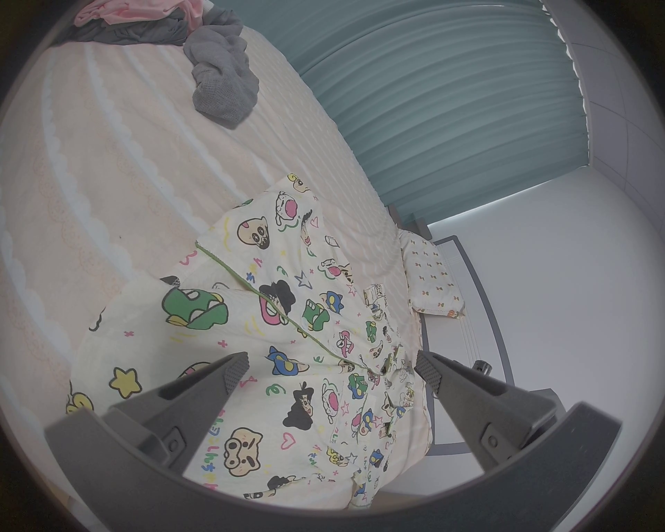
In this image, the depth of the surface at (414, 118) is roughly 102 cm.
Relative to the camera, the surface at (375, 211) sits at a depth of 90 cm.
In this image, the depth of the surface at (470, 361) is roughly 75 cm.
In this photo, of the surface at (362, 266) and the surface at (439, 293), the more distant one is the surface at (439, 293).
